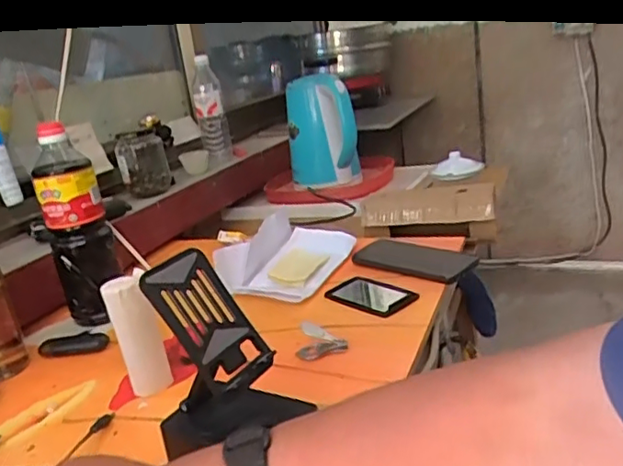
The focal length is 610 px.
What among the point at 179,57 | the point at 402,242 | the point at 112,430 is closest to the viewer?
the point at 112,430

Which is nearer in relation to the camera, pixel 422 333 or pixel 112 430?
pixel 112 430

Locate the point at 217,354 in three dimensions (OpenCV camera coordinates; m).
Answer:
(-0.071, 0.092, 0.458)

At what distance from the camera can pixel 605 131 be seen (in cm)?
147.6

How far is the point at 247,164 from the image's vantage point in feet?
4.136

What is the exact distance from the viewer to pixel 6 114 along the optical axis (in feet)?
3.333

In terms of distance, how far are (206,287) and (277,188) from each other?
2.730 feet

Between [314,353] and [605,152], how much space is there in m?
1.198

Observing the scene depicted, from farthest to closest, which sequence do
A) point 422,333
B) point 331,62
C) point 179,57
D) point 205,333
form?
point 331,62 > point 179,57 > point 422,333 > point 205,333

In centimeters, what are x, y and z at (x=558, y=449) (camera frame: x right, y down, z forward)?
(10.5, 9.3, 25.8)

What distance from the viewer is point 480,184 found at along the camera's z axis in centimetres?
94.8

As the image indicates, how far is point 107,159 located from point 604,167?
1.212 metres

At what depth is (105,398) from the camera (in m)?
0.624

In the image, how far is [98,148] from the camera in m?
1.105

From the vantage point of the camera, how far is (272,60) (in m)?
1.724

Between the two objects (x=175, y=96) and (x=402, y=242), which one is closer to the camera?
(x=402, y=242)

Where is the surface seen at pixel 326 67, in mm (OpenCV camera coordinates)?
(43, -469, 1717)

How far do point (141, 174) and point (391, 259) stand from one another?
19.72 inches

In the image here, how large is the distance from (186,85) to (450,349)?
0.849m

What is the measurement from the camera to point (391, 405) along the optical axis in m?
0.308

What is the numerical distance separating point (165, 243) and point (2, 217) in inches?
10.20

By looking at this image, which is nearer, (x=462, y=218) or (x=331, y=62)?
(x=462, y=218)

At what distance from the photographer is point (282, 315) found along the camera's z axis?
723 millimetres
